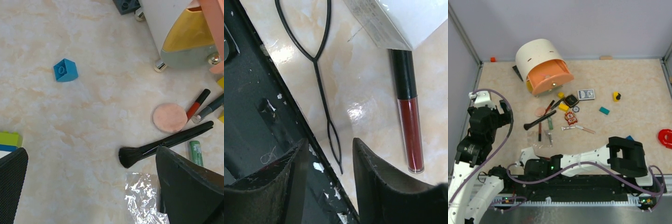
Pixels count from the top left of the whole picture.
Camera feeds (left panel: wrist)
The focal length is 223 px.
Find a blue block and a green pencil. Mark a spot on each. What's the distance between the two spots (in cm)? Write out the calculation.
Blue block: at (65, 70), depth ≈ 40.4 cm
Green pencil: at (195, 152), depth ≈ 38.1 cm
Difference in the image plane ≈ 27.0 cm
Depth difference = 40.4 - 38.1 = 2.3 cm
Total distance = √(difference in the image plane² + depth difference²) = √(27.0² + 2.3²) = 27.1 cm
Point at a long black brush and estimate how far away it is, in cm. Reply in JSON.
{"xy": [168, 141], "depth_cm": 39.1}
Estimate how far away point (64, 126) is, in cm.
39.6
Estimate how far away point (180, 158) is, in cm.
11.7
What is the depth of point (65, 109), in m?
0.41
